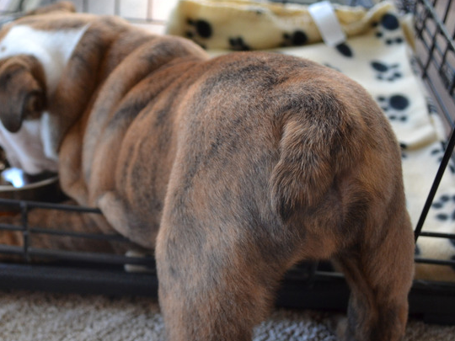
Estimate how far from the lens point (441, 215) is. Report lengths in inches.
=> ~34 inches
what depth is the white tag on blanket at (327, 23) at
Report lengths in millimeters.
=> ~1069 millimeters
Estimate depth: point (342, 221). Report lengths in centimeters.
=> ~63 centimeters
